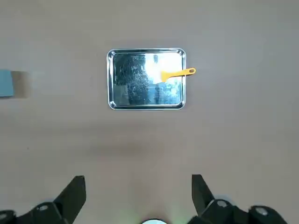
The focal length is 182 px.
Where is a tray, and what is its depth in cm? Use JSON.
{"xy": [139, 86], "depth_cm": 63.5}
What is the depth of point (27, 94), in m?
0.653
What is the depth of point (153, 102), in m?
0.640
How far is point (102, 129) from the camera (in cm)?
66.1
